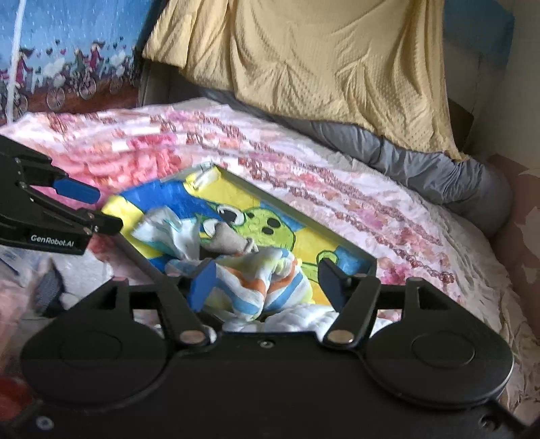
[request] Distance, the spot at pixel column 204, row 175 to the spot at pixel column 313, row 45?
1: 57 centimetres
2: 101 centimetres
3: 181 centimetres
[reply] 2: 101 centimetres
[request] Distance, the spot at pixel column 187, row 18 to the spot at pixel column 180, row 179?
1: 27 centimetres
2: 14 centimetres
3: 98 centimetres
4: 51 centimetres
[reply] 3: 98 centimetres
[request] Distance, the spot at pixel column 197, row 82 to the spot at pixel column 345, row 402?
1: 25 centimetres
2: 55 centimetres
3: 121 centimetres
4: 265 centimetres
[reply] 3: 121 centimetres
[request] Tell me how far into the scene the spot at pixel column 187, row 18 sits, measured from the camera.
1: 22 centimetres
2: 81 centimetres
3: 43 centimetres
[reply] 2: 81 centimetres
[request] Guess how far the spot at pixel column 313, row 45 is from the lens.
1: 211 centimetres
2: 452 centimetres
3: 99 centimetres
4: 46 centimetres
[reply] 3: 99 centimetres
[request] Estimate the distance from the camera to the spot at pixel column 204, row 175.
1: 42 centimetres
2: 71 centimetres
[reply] 1: 42 centimetres
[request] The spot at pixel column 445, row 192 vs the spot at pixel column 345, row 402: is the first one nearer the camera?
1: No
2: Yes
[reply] 1: No
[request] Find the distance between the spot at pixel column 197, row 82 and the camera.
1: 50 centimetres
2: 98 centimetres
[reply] 2: 98 centimetres
